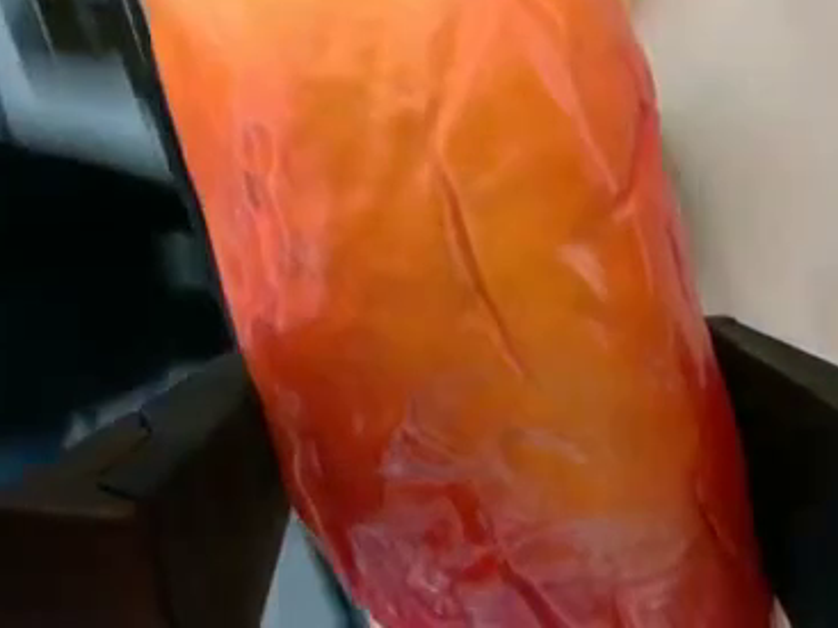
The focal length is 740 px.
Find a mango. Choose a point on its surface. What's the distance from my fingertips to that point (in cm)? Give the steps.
Where the fingertips would meet: pixel (499, 345), depth ≈ 10.9 cm
Mango: pixel (448, 240), depth ≈ 6.6 cm
Forward = object depth − fingertip depth = 6.6 − 10.9 = -4.3 cm
Right of the fingertips ≈ -0.9 cm
Down from the fingertips ≈ -1.7 cm
Distance = √(forward² + right² + down²) = √((-4.3)² + (-0.9)² + (-1.7)²) = 4.7 cm
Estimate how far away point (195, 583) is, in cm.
6.6
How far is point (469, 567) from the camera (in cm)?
7.1
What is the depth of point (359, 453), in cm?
7.1
